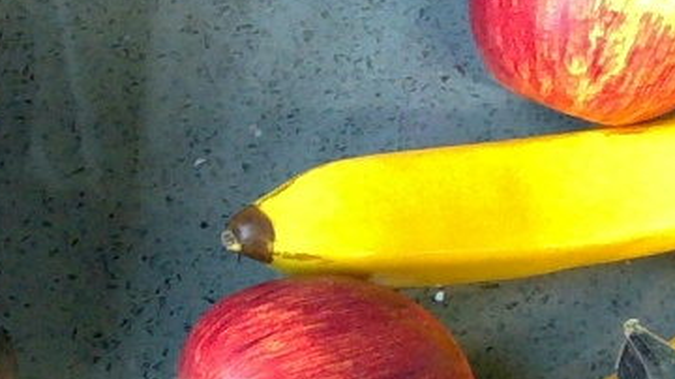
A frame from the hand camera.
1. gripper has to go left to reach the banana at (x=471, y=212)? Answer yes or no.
no
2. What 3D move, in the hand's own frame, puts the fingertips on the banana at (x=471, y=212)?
right 2.0 inches, then down 1.3 inches, then forward 3.6 inches
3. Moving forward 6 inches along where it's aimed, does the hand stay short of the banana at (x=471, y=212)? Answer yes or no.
no
